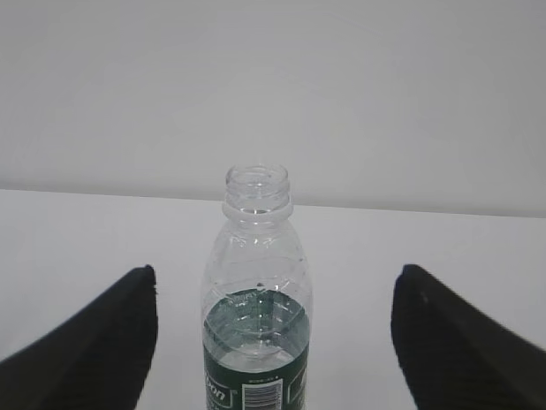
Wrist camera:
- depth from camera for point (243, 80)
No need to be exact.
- Somewhere near 47 centimetres.
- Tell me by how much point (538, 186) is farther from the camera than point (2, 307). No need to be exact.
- The gap is 16 centimetres.
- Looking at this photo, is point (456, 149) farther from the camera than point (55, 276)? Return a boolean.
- True
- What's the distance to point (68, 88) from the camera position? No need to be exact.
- The depth is 49 centimetres.
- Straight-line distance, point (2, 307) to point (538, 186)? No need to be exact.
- About 57 centimetres, straight-line.
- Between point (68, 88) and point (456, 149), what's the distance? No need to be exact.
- Just about 44 centimetres.
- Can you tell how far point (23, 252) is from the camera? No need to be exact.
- I'd say 42 centimetres.
